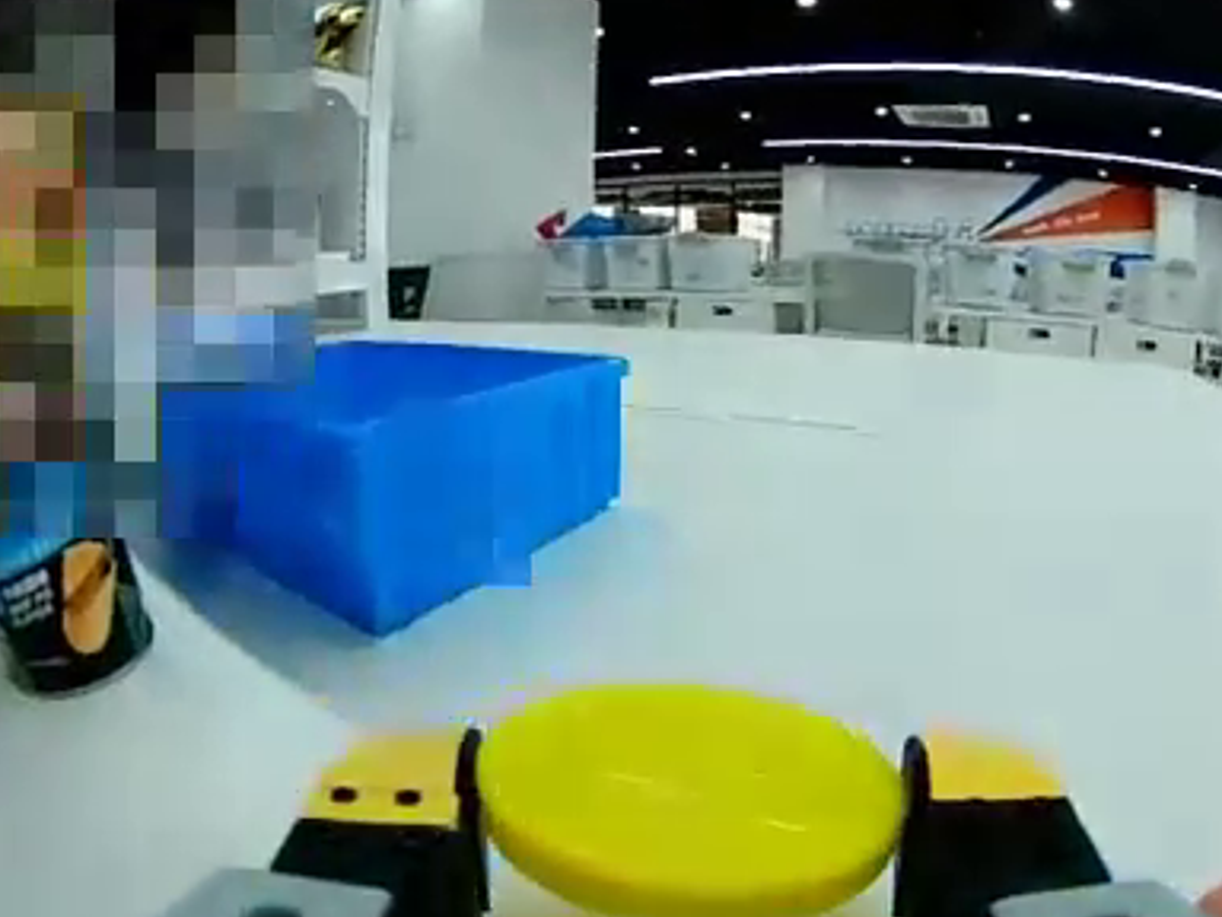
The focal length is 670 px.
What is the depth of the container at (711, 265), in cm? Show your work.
Real span ≈ 34.7 cm
Edges: (669, 262), (755, 262)
Apparent span = 755 - 669 = 86 px
Distance from the camera = focal length × real span / apparent span = 670 × 34.7 / 86 = 270.3 cm
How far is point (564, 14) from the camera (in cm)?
320.1
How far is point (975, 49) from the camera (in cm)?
419.7
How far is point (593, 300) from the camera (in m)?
2.85
